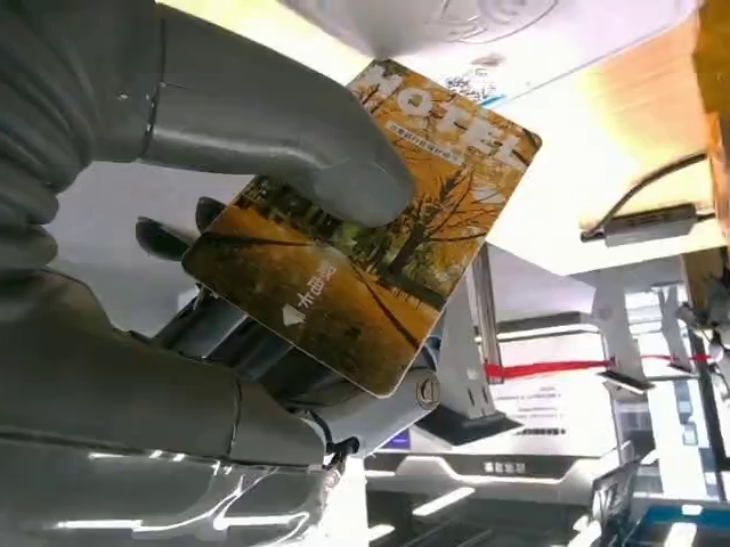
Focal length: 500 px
Prompt: Depth of point (714, 130) from the viewer?
Response: 0.16 m

Prompt: distance from camera to point (449, 366)?
Response: 1.36 m

Prompt: Estimate the distance from the camera to point (448, 394).
Response: 1.33 m

Prompt: Depth of point (711, 316) from the viewer?
Response: 1.64 m

